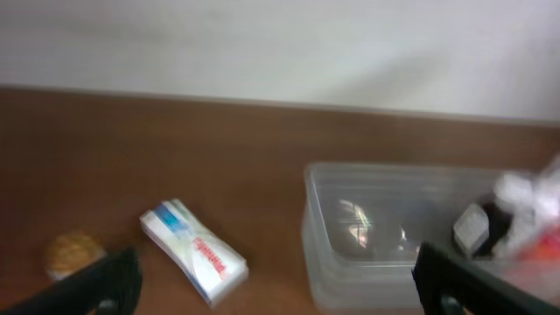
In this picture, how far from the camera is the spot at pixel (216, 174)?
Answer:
45.1 centimeters
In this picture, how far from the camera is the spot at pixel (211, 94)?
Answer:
61.7 centimeters
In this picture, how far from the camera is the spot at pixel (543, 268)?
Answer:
30.6 centimeters
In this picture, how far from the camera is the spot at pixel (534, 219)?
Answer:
32.2 centimeters
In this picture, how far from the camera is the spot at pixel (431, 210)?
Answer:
37.9 centimeters
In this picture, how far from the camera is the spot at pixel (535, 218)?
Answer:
32.0 centimeters
